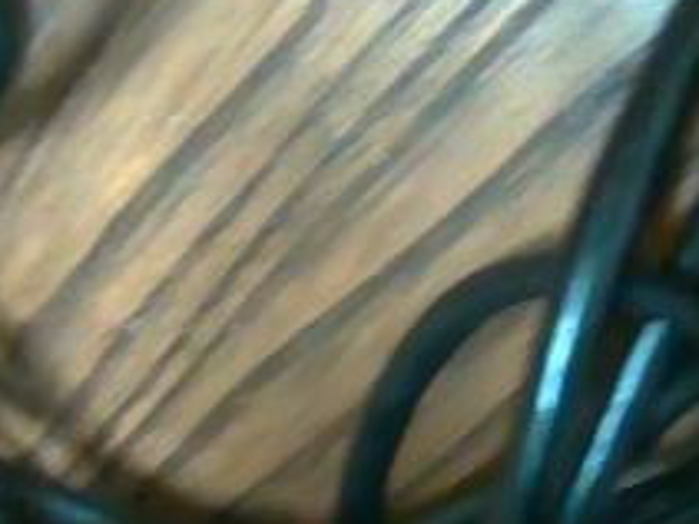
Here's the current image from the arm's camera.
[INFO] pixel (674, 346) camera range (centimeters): 9
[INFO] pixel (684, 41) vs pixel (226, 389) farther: pixel (226, 389)
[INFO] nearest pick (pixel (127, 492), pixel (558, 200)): pixel (558, 200)
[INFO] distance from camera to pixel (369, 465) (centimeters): 11
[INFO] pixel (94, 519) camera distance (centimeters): 13
